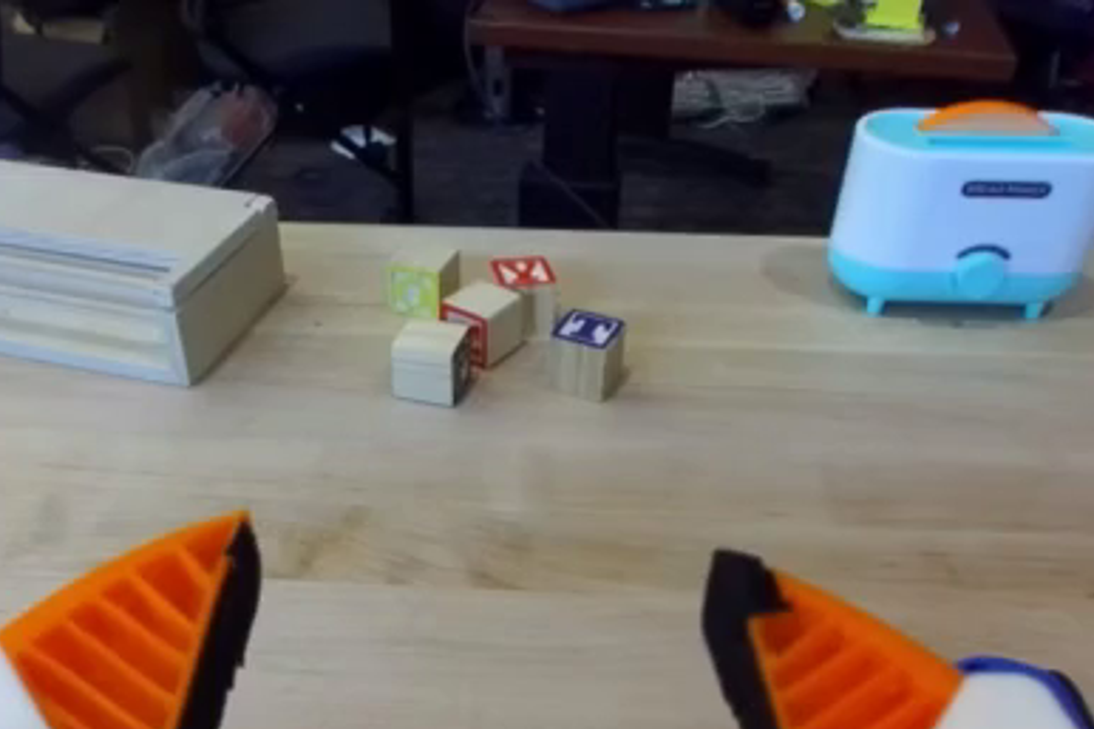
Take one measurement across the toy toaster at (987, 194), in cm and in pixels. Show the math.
Real span ≈ 10.0 cm
Endpoints: (986, 301), (989, 102)
Apparent span = √((989 - 986)² + (301 - 102)²) = 199 px
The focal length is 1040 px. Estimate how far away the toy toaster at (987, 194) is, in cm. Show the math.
Distance from the camera = focal length × real span / apparent span = 1040 × 10.0 / 199 = 52.3 cm
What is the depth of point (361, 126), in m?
2.962
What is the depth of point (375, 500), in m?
0.443
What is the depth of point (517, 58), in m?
1.393
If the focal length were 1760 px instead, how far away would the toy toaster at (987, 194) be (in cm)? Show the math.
Distance from the camera = focal length × real span / apparent span = 1760 × 10.0 / 199 = 88.4 cm
